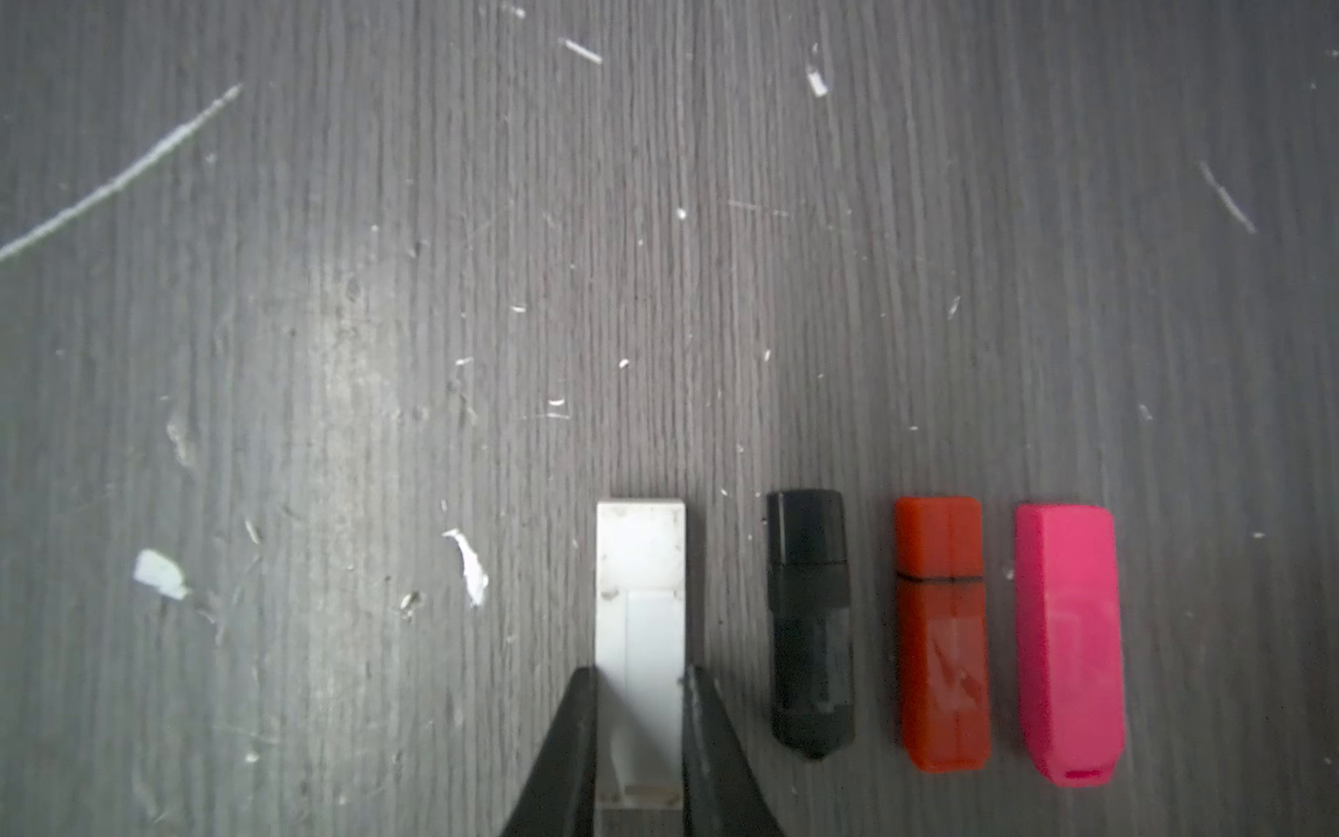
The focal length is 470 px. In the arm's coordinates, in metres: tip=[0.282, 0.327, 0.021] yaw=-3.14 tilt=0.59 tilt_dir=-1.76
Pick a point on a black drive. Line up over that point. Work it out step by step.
Black drive: pixel (807, 624)
Going straight down, the gripper lands at: (647, 690)
Offset right in the picture ≈ 0.034 m
Offset up in the picture ≈ 0.012 m
Picture right, in the arm's axes = (cos(yaw), sin(yaw)) = (cos(-3.14), sin(-3.14)) = (-1.000, -0.002)
Picture up, in the arm's axes = (-sin(yaw), cos(yaw)) = (0.002, -1.000)
Move = offset right × picture right + offset up × picture up = 0.034 × (-1.000, -0.002) + 0.012 × (0.002, -1.000) = (-0.034, -0.012) m
Target = tip + move = (0.282, 0.327) + (-0.034, -0.012) = (0.248, 0.315) m
Length of the move = √((-0.034)² + (-0.012)²) = 0.036 m
Lined up to begin with (within 0.02 m)? 0.036 ≥ 0.02, so no
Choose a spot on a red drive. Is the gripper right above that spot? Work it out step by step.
Red drive: pixel (943, 630)
Going straight down, the gripper lands at: (647, 690)
Offset right in the picture ≈ 0.065 m
Offset up in the picture ≈ 0.010 m
Picture right, in the arm's axes = (cos(yaw), sin(yaw)) = (cos(-3.14), sin(-3.14)) = (-1.000, -0.002)
Picture up, in the arm's axes = (-sin(yaw), cos(yaw)) = (0.002, -1.000)
Move = offset right × picture right + offset up × picture up = 0.065 × (-1.000, -0.002) + 0.010 × (0.002, -1.000) = (-0.065, -0.010) m
Target = tip + move = (0.282, 0.327) + (-0.065, -0.010) = (0.217, 0.317) m
Length of the move = √((-0.065)² + (-0.010)²) = 0.066 m
Lined up (within 0.02 m)? 0.066 ≥ 0.02, so no
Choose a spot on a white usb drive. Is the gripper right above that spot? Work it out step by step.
White usb drive: pixel (641, 580)
Going straight down, the gripper lands at: (647, 690)
Offset right in the picture ≈ -0.002 m
Offset up in the picture ≈ 0.021 m
Picture right, in the arm's axes = (cos(yaw), sin(yaw)) = (cos(-3.14), sin(-3.14)) = (-1.000, -0.002)
Picture up, in the arm's axes = (-sin(yaw), cos(yaw)) = (0.002, -1.000)
Move = offset right × picture right + offset up × picture up = -0.002 × (-1.000, -0.002) + 0.021 × (0.002, -1.000) = (0.002, -0.021) m
Target = tip + move = (0.282, 0.327) + (0.002, -0.021) = (0.284, 0.306) m
Length of the move = √(0.002² + (-0.021)²) = 0.021 m
Lined up (within 0.02 m)? 0.021 ≥ 0.02, so no
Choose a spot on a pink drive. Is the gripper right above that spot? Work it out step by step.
Pink drive: pixel (1068, 637)
Going straight down, the gripper lands at: (647, 690)
Offset right in the picture ≈ 0.095 m
Offset up in the picture ≈ 0.008 m
Picture right, in the arm's axes = (cos(yaw), sin(yaw)) = (cos(-3.14), sin(-3.14)) = (-1.000, -0.002)
Picture up, in the arm's axes = (-sin(yaw), cos(yaw)) = (0.002, -1.000)
Move = offset right × picture right + offset up × picture up = 0.095 × (-1.000, -0.002) + 0.008 × (0.002, -1.000) = (-0.095, -0.008) m
Target = tip + move = (0.282, 0.327) + (-0.095, -0.008) = (0.187, 0.319) m
Length of the move = √((-0.095)² + (-0.008)²) = 0.095 m
Lined up (within 0.02 m)? 0.095 ≥ 0.02, so no
